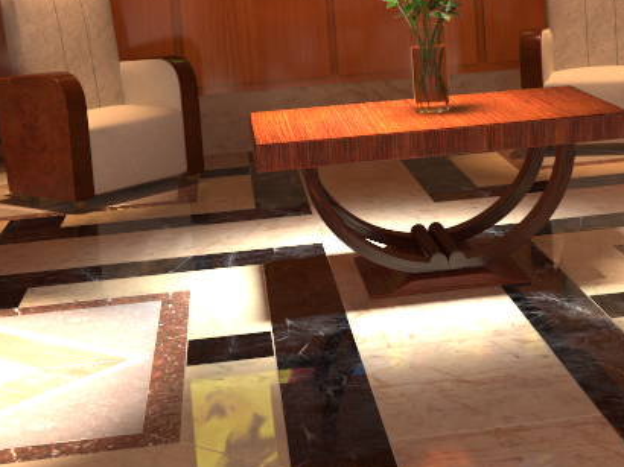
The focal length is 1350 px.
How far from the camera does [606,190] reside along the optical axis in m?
5.53

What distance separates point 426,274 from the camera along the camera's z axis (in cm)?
433

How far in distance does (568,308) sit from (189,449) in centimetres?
132

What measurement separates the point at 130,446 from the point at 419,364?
81cm

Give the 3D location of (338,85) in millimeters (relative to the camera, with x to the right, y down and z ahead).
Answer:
(139, -782, 7163)

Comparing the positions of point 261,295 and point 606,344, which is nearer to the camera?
point 606,344

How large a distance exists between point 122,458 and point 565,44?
4.07 meters

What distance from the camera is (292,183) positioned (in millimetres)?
6249

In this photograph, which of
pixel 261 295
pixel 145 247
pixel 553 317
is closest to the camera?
pixel 553 317

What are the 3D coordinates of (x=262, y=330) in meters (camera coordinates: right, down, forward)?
(-0.14, 0.28, 4.07)

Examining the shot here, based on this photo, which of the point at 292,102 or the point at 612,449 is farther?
the point at 292,102

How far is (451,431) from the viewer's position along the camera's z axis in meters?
3.18

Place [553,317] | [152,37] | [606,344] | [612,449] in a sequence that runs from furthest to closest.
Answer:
[152,37], [553,317], [606,344], [612,449]

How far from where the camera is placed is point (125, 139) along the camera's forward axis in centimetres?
614

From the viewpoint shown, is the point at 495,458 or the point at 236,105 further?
the point at 236,105

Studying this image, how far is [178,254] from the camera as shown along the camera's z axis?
5.09 meters

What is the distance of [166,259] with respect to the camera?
198 inches

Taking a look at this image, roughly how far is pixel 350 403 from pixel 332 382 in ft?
0.56

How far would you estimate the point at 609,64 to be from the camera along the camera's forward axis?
6.57 meters

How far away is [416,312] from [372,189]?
1903mm

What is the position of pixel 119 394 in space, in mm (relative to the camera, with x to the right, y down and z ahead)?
(-493, 409, 3645)

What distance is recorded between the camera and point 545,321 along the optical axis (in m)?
3.91

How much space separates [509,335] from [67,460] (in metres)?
1.26
